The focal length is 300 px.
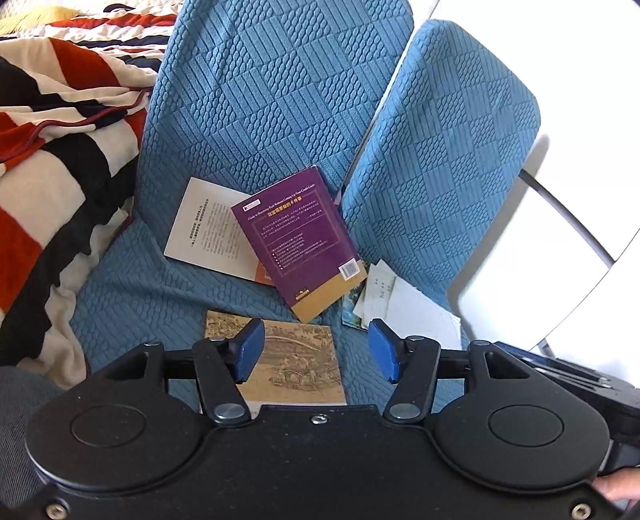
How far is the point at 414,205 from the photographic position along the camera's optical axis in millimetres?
533

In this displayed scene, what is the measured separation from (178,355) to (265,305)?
0.371m

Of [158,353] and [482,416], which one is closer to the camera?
[482,416]

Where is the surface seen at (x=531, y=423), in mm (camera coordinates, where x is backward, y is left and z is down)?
(-45, -46, 37)

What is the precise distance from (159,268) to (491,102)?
63.6cm

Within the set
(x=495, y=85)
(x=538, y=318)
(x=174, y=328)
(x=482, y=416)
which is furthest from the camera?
(x=538, y=318)

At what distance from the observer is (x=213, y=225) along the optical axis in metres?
0.476

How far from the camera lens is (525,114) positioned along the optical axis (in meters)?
0.456

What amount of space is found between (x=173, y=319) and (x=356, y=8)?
1.732ft

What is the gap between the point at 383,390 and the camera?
0.412 meters

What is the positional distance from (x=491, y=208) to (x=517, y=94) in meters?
0.256

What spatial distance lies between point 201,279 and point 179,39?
38.0 centimetres

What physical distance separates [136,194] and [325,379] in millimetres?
433

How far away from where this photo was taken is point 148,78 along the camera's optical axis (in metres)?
0.459

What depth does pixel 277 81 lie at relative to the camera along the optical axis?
0.400 metres

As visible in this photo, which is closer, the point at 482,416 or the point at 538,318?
the point at 482,416

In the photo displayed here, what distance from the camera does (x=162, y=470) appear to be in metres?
0.038

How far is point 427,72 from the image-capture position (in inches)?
15.09

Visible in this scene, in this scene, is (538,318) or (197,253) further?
(538,318)

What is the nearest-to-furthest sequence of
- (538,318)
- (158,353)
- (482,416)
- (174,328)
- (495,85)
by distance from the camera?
1. (482,416)
2. (158,353)
3. (174,328)
4. (495,85)
5. (538,318)

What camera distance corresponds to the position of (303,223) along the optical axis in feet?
1.585

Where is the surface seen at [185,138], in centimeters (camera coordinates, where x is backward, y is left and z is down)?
(-42.6, 21.9, -18.4)

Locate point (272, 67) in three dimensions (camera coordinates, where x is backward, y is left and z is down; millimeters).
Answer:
(-386, 71, -279)
